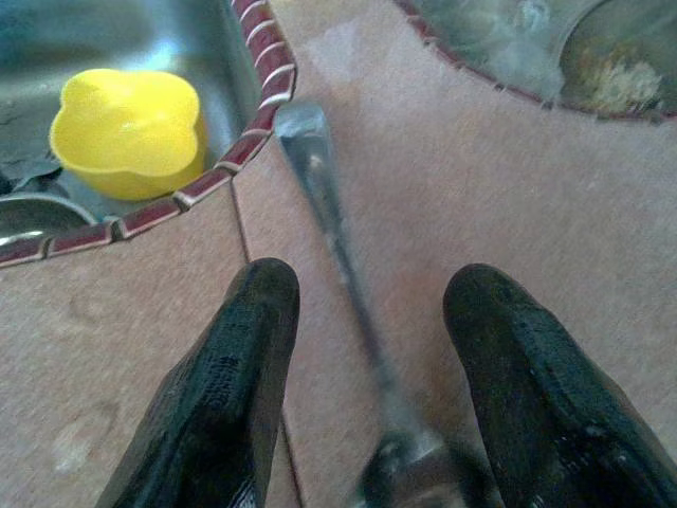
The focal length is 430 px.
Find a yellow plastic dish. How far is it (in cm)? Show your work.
Position in the image: (128, 131)
Edge pixels: (50, 131), (205, 138)
Span in pixels = sqrt((205 - 50)^2 + (138 - 131)^2) = 155 px
Real span: about 10.9 cm
Distance = focal length * real span / span in pixels = 430 * 10.9 / 155 = 30.2 cm
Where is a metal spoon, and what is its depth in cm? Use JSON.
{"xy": [409, 471], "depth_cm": 9.9}
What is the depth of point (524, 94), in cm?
17.5
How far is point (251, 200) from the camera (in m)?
0.143
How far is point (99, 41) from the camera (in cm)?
37.5
